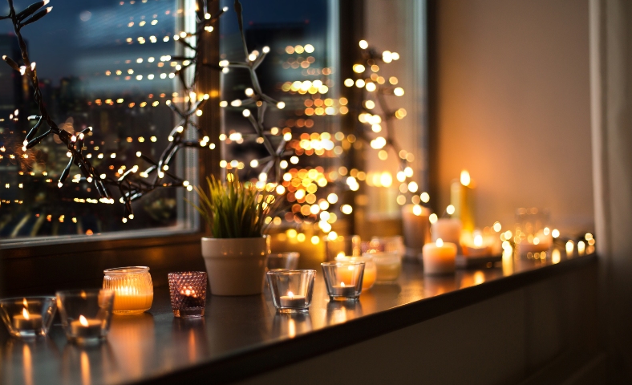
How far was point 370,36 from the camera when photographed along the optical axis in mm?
2545

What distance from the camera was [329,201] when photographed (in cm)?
226

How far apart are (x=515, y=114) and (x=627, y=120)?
0.56 metres

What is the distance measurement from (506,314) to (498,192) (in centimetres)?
103

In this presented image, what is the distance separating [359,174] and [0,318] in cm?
142

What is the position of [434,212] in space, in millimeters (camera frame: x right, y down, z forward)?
(513, 85, 2927)

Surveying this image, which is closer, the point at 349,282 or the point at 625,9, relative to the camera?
the point at 349,282

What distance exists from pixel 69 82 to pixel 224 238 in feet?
1.59

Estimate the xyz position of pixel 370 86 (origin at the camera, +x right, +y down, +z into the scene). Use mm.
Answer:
(194, -375, 2381)

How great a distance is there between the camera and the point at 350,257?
1.77 metres

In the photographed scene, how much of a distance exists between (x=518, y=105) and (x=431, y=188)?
50cm

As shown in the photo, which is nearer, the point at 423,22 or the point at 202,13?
the point at 202,13

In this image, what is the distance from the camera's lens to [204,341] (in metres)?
1.00

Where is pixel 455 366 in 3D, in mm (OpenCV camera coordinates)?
(313, 392, 1516)

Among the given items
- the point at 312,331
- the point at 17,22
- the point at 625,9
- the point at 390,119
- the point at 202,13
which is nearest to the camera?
the point at 312,331

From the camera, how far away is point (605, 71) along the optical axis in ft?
7.41

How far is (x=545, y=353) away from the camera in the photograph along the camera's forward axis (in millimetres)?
2035

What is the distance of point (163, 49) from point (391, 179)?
4.07 feet

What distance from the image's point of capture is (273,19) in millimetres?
2187

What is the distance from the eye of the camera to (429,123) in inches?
114

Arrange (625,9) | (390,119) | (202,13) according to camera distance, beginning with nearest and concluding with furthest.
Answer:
(202,13) < (625,9) < (390,119)

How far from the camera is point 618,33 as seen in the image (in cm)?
221

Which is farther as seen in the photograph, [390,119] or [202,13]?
[390,119]
